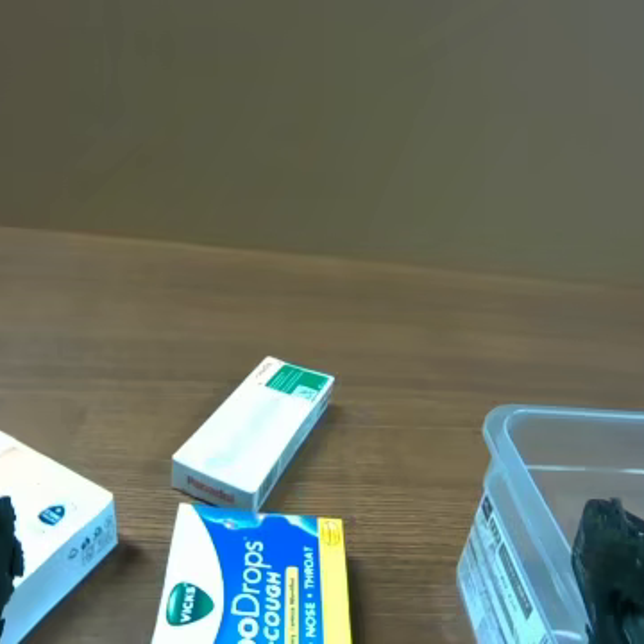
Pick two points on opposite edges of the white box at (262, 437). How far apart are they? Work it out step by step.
Real size ~ 5.0 cm
Edges: (219, 409), (291, 457)
Apparent size = sqrt((291 - 219)**2 + (457 - 409)**2) = 87 px
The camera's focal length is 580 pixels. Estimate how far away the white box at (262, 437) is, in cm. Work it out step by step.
Depth = focal length * real size / apparent size = 580 * 5.0 / 87 = 33.3 cm
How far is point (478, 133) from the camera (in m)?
0.566
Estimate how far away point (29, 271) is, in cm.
51.3
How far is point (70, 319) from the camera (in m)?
0.453
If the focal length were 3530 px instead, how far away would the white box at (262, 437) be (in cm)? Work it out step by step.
Depth = focal length * real size / apparent size = 3530 * 5.0 / 87 = 202.9 cm
